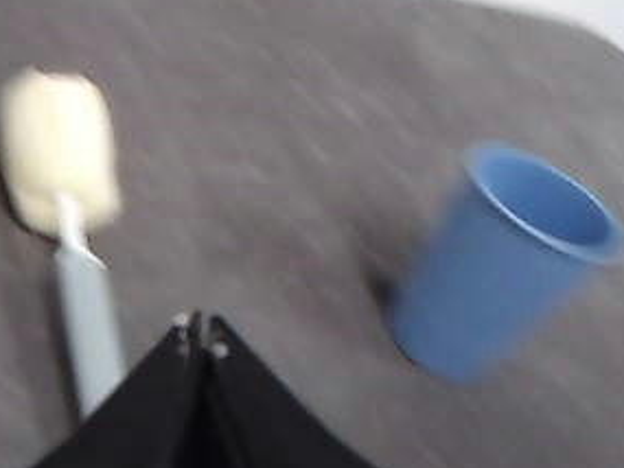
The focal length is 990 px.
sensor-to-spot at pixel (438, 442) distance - 0.50 m
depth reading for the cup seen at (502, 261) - 0.49 m
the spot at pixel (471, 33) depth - 1.02 m
